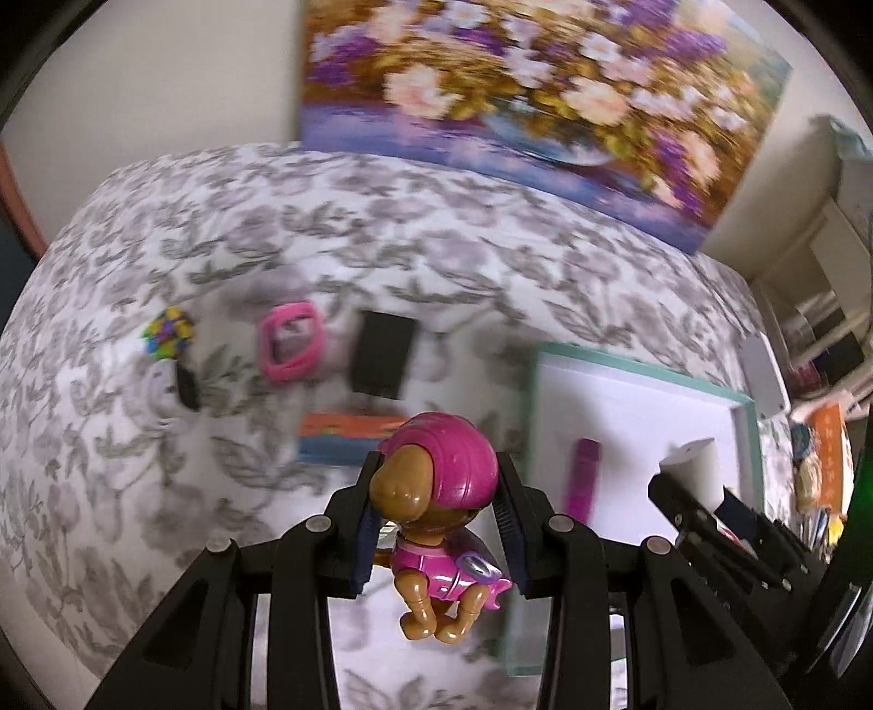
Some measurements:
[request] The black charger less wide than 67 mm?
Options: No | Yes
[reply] Yes
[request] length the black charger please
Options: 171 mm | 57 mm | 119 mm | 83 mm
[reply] 57 mm
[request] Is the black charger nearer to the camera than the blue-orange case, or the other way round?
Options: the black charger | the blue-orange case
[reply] the blue-orange case
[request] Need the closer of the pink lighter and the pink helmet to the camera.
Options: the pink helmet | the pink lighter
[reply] the pink helmet
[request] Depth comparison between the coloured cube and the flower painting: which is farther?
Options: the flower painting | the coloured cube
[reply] the flower painting
